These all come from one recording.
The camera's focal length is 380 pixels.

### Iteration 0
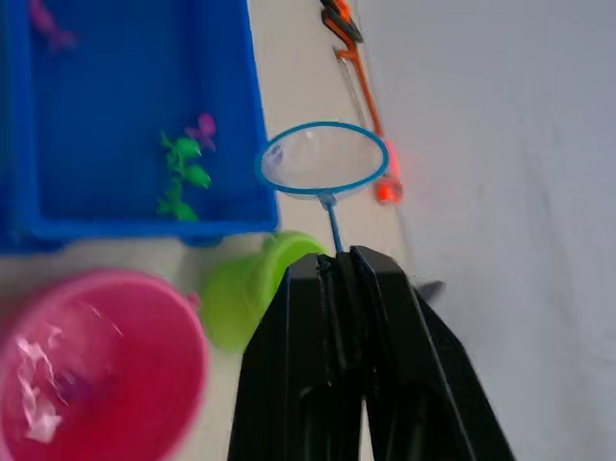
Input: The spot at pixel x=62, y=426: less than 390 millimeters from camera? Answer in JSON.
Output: {"answer": true}
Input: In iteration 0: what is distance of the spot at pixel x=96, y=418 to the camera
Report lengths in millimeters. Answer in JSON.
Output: {"answer_mm": 224}
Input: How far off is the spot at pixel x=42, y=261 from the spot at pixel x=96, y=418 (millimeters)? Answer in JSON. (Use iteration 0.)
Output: {"answer_mm": 102}

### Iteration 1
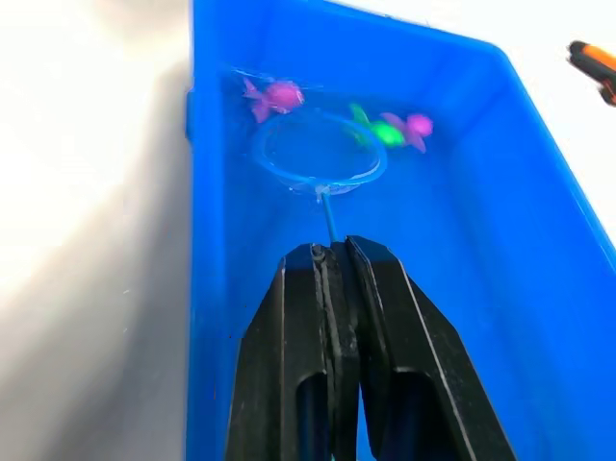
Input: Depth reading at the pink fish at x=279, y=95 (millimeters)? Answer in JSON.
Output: {"answer_mm": 222}
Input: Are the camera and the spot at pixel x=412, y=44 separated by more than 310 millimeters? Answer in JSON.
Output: {"answer": false}
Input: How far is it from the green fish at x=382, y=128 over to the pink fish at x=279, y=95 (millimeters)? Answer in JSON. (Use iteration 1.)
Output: {"answer_mm": 69}
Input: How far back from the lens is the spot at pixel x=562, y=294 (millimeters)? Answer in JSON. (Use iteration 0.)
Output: {"answer_mm": 625}
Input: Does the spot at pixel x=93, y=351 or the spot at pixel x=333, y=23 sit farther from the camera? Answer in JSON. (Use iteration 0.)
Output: {"answer": "spot at pixel x=333, y=23"}
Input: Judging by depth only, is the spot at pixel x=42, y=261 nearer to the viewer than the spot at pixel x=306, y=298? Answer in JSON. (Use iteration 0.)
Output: {"answer": false}
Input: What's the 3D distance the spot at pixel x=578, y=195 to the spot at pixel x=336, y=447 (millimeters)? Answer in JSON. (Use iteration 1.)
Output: {"answer_mm": 193}
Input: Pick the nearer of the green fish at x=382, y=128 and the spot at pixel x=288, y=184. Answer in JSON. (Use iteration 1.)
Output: {"answer": "spot at pixel x=288, y=184"}
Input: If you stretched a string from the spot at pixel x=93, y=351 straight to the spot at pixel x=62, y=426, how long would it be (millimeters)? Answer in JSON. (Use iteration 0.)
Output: {"answer_mm": 42}
